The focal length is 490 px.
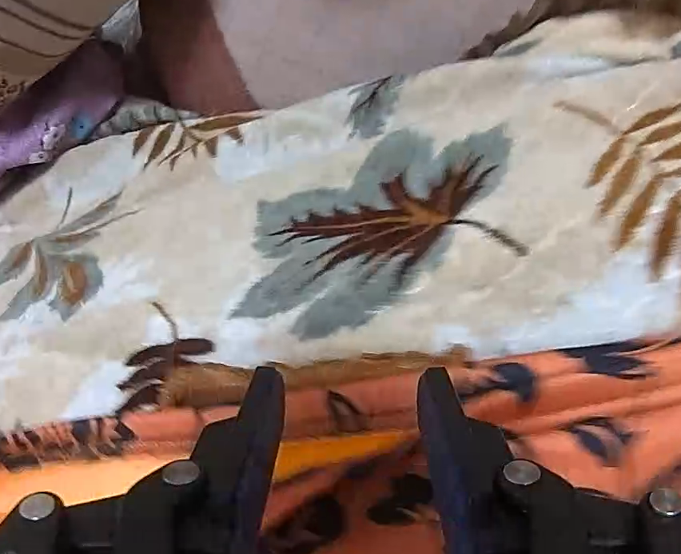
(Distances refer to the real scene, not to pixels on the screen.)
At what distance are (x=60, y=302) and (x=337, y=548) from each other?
278 millimetres

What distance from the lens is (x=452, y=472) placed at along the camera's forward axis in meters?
0.080

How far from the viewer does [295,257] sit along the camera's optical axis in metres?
0.272

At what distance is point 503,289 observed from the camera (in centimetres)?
21.3

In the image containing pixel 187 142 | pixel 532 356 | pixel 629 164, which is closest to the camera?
pixel 532 356

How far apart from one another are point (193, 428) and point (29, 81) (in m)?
0.319

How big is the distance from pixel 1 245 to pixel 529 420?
467 millimetres

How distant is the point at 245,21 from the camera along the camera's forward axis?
0.345m

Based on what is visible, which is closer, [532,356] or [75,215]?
[532,356]

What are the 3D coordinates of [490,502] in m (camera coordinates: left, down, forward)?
(-0.024, 0.037, 0.071)

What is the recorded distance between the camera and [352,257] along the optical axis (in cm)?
25.7

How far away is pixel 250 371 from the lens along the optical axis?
21.1cm

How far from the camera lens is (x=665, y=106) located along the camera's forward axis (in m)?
0.237

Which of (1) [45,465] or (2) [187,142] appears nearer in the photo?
(1) [45,465]

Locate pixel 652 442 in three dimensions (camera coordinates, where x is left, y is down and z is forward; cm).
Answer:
(-10.4, 5.7, 13.4)

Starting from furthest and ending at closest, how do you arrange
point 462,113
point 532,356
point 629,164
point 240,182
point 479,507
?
point 240,182 > point 462,113 > point 629,164 > point 532,356 > point 479,507

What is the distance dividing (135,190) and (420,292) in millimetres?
255

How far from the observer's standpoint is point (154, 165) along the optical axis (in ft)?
1.215

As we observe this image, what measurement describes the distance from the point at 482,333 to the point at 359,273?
73 mm

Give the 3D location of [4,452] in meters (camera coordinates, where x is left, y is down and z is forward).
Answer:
(0.216, 0.116, 0.248)

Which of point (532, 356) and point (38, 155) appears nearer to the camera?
point (532, 356)

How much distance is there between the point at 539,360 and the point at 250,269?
17.1cm

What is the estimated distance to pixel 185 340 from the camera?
25.9 cm
